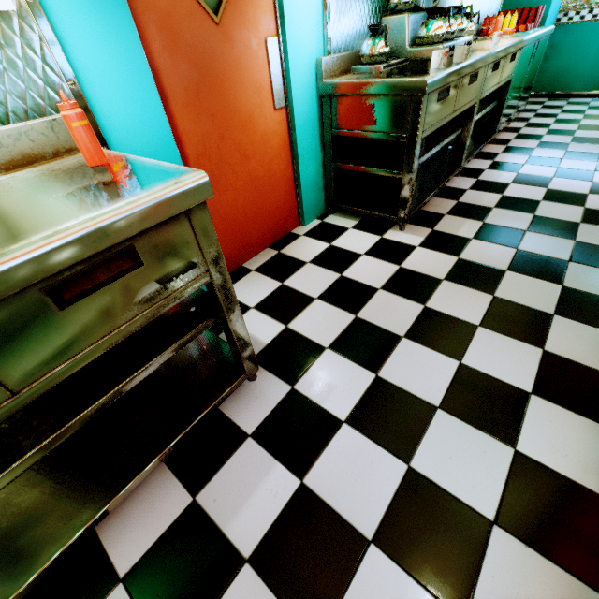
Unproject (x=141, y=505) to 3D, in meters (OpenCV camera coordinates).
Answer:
(-0.68, 0.89, 1.30)

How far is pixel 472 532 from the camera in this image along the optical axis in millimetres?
1118

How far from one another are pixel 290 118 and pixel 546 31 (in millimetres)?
4671

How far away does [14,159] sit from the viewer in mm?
1221

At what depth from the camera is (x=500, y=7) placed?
16.3 feet

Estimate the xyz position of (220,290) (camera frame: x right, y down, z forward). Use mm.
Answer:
(-328, -37, 1243)

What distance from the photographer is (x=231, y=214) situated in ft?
7.66

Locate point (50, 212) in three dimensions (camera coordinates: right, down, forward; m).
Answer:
(-0.70, -0.24, 0.84)

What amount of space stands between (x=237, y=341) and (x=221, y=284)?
34cm

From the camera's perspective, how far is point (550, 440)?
4.34 feet

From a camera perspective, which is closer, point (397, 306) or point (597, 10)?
point (397, 306)

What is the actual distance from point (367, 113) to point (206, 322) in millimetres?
2085

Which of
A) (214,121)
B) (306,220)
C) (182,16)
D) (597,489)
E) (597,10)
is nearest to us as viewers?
(597,489)

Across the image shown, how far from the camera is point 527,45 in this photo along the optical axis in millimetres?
3814

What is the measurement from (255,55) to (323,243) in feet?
4.72

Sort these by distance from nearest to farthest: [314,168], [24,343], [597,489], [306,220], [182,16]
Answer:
[24,343]
[597,489]
[182,16]
[314,168]
[306,220]

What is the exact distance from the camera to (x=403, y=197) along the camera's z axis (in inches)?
101

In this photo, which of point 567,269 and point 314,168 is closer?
point 567,269

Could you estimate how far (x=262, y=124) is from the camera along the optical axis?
226 cm

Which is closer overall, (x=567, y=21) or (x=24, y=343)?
(x=24, y=343)

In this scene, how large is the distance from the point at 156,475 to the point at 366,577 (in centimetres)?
97

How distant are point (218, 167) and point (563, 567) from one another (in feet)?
8.50

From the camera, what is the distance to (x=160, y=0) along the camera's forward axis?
1.51 metres
